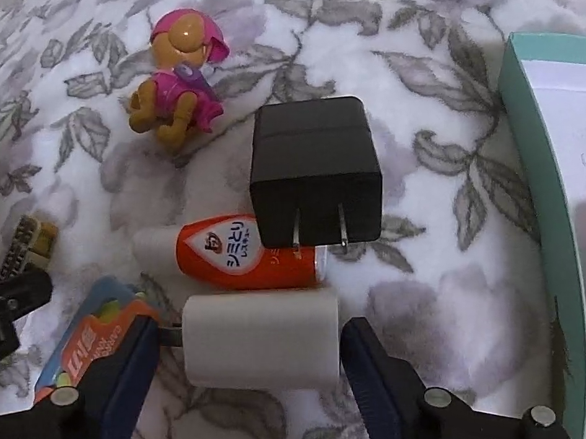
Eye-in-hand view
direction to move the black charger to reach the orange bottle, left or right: left
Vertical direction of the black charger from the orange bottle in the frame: up
